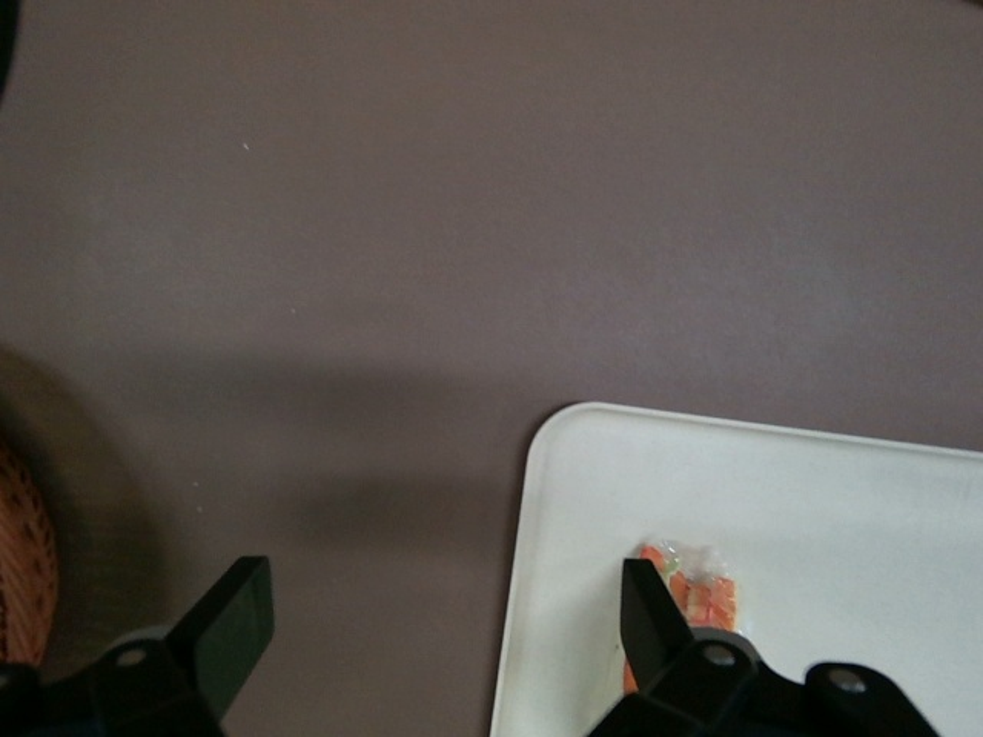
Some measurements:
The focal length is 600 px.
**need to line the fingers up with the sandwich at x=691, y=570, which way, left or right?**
Right

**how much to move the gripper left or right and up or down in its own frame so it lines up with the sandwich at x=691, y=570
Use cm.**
12 centimeters to the right, 8 centimeters down

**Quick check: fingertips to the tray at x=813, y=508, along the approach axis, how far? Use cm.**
14 centimeters

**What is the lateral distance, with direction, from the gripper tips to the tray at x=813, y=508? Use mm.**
180 millimeters to the right

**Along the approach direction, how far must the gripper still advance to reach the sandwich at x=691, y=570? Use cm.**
14 centimeters

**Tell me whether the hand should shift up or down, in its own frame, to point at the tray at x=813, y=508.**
Down

